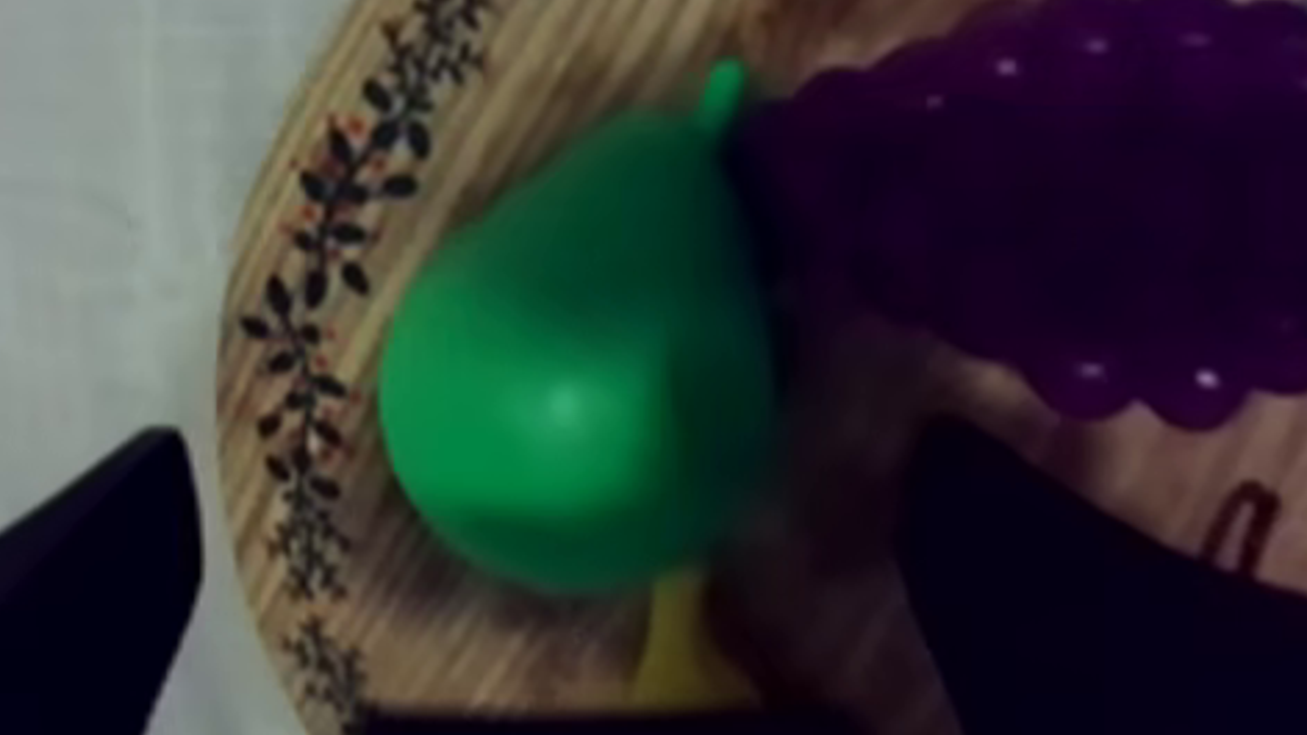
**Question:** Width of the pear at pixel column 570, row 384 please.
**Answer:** ~0.066 m

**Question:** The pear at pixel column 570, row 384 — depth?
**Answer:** ~0.164 m

